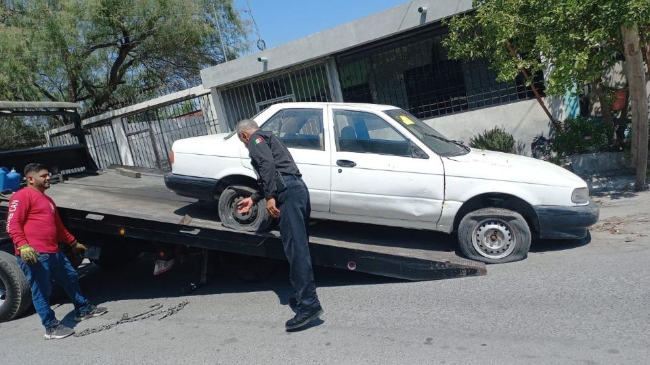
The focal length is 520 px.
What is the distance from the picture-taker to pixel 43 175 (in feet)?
17.2

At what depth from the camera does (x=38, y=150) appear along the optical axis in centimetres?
765

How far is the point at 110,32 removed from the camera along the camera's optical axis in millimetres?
16891

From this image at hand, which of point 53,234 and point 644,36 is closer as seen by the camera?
point 53,234

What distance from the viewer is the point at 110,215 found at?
18.4 ft

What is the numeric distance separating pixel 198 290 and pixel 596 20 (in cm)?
606

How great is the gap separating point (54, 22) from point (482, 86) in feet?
41.4

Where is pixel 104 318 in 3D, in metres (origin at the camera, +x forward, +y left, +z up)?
(5.63, 2.40, -1.48)

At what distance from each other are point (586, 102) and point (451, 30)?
371 cm

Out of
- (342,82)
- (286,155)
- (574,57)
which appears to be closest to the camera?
(286,155)

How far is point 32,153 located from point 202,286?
3548mm

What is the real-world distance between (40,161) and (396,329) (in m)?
6.19

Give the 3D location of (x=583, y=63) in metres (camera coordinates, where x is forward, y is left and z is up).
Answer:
(6.84, -3.41, 1.58)

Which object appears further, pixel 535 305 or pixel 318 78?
pixel 318 78

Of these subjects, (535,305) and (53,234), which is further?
(53,234)

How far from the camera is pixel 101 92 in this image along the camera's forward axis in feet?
60.6

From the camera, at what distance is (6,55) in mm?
15375

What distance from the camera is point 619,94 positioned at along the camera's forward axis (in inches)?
367

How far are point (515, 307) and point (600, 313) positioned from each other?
0.63 m

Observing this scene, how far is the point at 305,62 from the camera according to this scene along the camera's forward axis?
1245cm

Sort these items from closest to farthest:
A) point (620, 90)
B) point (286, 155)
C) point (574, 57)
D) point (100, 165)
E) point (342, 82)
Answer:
point (286, 155) → point (574, 57) → point (620, 90) → point (342, 82) → point (100, 165)

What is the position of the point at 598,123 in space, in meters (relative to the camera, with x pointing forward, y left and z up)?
(9.58, -5.07, 1.10)

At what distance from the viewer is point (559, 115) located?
10422 mm
